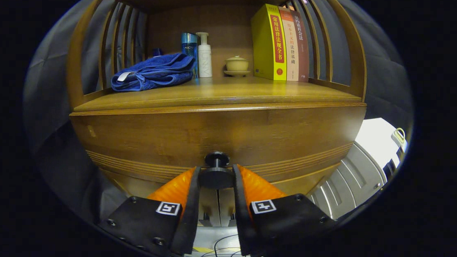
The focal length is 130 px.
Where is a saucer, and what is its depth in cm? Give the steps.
Position in the image: (234, 73)
Endpoints: (225, 73), (249, 73)
Apparent size = 249 - 225 = 24 px
Physical size ≈ 7.5 cm
Depth = focal length · physical size / apparent size = 130 · 7.5 / 24 = 40.6 cm
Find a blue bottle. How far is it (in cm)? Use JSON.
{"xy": [188, 37], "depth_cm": 35.8}
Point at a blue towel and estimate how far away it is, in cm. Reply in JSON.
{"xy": [164, 71], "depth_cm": 22.5}
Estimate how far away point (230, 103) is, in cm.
14.3
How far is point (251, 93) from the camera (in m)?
0.155
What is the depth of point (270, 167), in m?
0.158
